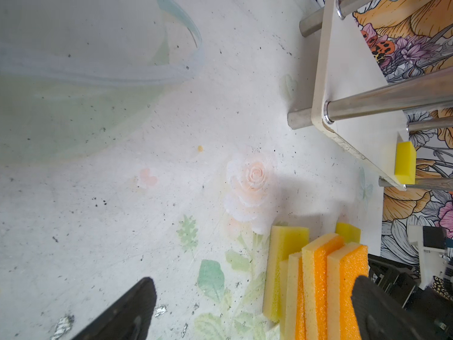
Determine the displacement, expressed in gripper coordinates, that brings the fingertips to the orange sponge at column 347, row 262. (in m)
The TCP reaches the orange sponge at column 347, row 262 after a tool-frame translation of 0.097 m right, 0.088 m down and 0.091 m forward.

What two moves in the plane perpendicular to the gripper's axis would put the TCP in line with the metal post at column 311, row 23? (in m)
To center the metal post at column 311, row 23 on the tool axis, the gripper moves 0.091 m right and 0.146 m up.

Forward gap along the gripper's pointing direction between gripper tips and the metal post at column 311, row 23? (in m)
The forward distance from the fingertips along the gripper's pointing direction to the metal post at column 311, row 23 is 0.340 m.

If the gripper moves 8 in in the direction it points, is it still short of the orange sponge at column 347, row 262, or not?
No.

